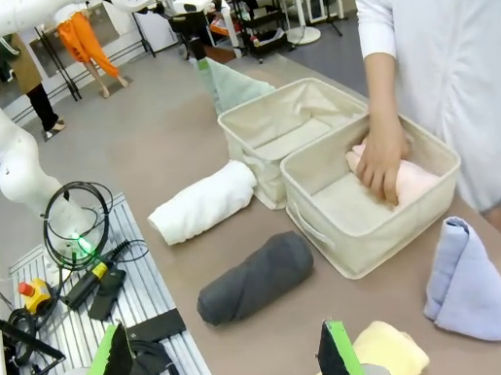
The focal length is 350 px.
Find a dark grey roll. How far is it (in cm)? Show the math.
Pixel: (257, 278)
Opposite edges: (205, 321), (308, 244)
Size in pixels = sqrt((308 - 205)**2 + (321 - 244)**2) = 129 px
True size ~ 21.5 cm
Depth = focal length * true size / size in pixels = 350 * 21.5 / 129 = 58.3 cm
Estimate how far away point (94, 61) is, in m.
3.300
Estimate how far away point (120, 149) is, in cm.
105.9
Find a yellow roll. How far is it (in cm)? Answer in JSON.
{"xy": [391, 354], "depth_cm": 43.7}
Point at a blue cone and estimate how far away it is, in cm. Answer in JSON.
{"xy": [466, 278], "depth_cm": 41.1}
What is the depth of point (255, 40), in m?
2.943
